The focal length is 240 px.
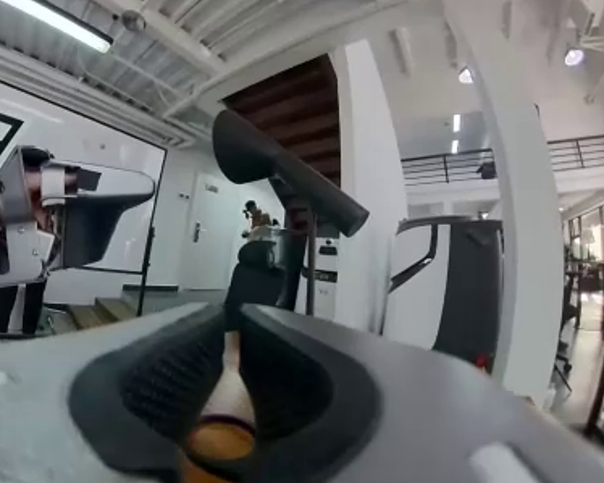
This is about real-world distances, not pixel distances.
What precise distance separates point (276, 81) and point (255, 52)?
1.458 ft

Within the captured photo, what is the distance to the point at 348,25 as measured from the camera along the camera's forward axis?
1332 mm

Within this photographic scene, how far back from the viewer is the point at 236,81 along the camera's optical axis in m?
1.910

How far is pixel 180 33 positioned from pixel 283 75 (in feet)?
3.491

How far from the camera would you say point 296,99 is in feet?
7.331

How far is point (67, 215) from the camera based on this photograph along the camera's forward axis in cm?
15.4

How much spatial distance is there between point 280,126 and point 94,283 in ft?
9.940

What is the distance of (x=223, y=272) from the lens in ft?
14.581

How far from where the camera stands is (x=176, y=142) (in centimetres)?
305.8

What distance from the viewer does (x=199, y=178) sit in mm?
3762

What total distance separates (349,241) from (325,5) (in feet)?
5.552

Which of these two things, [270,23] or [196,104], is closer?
[270,23]

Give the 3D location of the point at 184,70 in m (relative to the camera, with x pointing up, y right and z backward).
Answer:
(1.809, -1.173, -1.957)

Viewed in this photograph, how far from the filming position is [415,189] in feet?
22.140

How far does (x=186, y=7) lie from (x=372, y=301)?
2.734m

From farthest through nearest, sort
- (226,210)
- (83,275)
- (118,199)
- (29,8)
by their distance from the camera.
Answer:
(226,210)
(83,275)
(29,8)
(118,199)

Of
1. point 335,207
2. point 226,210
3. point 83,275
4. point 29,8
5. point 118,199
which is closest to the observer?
point 118,199

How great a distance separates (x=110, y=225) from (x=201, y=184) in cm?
403.1

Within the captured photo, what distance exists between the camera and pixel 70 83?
1.549 meters

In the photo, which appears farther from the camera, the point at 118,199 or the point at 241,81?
the point at 241,81

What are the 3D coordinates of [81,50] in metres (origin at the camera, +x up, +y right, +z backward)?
(1.931, -2.211, -1.332)

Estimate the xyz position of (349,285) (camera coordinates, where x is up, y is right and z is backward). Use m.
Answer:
(-0.247, 0.270, -1.448)

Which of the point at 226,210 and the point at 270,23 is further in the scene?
the point at 226,210
